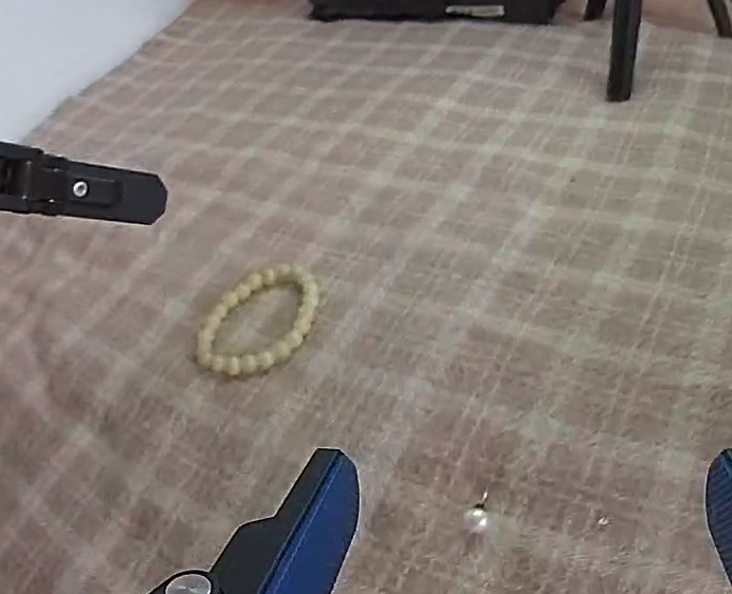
<question>How much distance lies between the black tripod at (632, 1) and point (30, 2), point to point?</question>
<answer>approximately 51.4 centimetres</answer>
<question>How far does point (190, 292) sit from the small pearl earring at (478, 519)?</question>
<answer>approximately 18.6 centimetres</answer>
<question>Please give distance of point (586, 109) from point (459, 469).</question>
<answer>approximately 24.2 centimetres</answer>
<question>Need depth of the black tripod at (632, 1) from the camera.</question>
<answer>approximately 34.8 centimetres</answer>
<question>What's the depth of point (586, 109) in this frame?</question>
<answer>approximately 35.7 centimetres</answer>
